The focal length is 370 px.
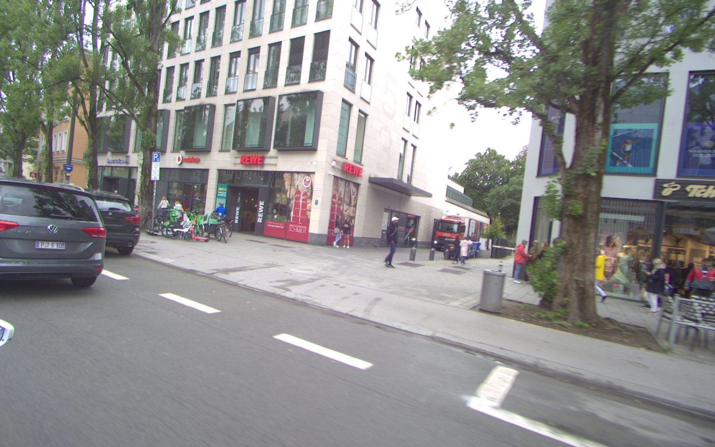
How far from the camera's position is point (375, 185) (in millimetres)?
25298

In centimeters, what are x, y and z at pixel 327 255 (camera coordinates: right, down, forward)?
(-141, 93, 1640)

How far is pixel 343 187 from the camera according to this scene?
72.8 feet

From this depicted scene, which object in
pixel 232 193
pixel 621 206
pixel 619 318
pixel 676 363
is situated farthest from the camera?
pixel 232 193

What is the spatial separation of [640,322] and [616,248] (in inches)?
254

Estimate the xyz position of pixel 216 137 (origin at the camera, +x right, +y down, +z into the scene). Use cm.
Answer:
(-987, -639, 2542)

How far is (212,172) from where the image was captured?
2550 cm

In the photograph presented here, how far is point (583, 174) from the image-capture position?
7.74m

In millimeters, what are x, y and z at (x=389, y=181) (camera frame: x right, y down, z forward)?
(1982, -3240, 23693)

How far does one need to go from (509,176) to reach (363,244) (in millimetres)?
55574

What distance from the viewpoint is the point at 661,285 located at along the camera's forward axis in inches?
409

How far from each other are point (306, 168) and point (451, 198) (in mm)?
25415

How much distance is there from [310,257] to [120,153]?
2710 centimetres

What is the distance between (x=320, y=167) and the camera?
2043cm

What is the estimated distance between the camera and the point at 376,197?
2562cm

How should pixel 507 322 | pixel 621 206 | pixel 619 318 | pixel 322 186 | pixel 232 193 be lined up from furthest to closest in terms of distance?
pixel 232 193
pixel 322 186
pixel 621 206
pixel 619 318
pixel 507 322

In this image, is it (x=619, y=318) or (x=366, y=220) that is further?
(x=366, y=220)

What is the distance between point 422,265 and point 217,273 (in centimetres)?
993

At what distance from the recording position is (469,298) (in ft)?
30.6

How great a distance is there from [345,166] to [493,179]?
56.9 metres

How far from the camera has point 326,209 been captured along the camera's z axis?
20.7 meters

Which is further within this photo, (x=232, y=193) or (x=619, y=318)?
(x=232, y=193)

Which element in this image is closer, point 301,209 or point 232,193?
point 301,209
